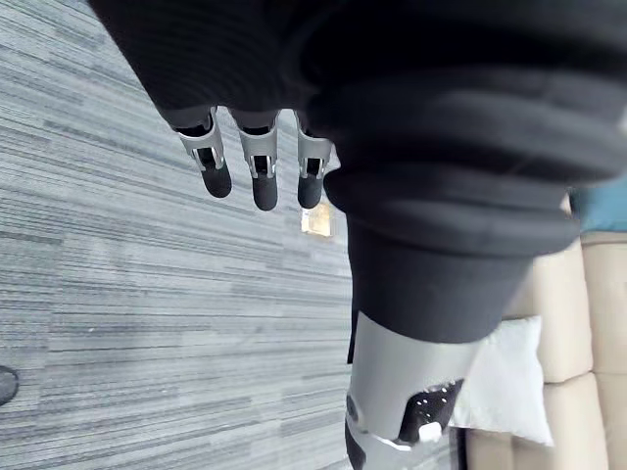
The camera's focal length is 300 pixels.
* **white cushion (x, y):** (502, 387)
